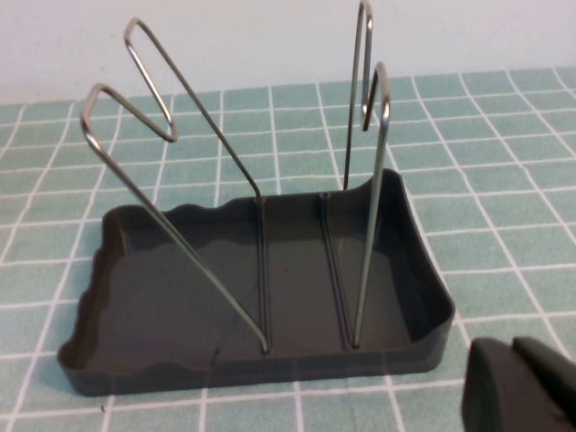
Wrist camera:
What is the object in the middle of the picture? A dark tray-like rack with bent metal wires
Pixel (308,219) is how far from the camera? 0.423 m.
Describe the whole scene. A dark, shallow rectangular tray with two bent metal wire supports rising from it sits on a pale green tiled surface with light grout lines. A plain pale area runs along the top of the view, and a dark, blurry shape shows in the lower right corner.
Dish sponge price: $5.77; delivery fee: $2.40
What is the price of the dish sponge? $5.77
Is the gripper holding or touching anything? No, the gripper does not appear to be holding or touching anything.
What's the depth to the rack at (179,273)? 0.380 m.
